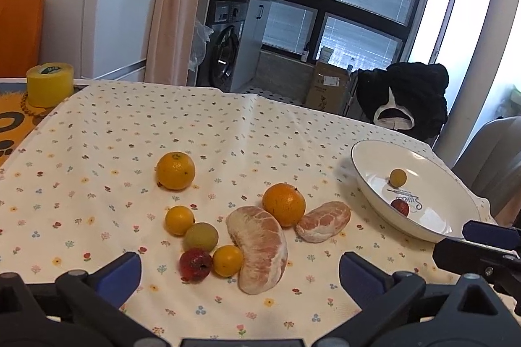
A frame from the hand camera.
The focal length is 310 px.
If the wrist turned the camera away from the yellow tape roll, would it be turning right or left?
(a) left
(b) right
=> (b) right
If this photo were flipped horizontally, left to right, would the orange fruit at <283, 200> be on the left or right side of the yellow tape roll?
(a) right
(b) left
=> (b) left
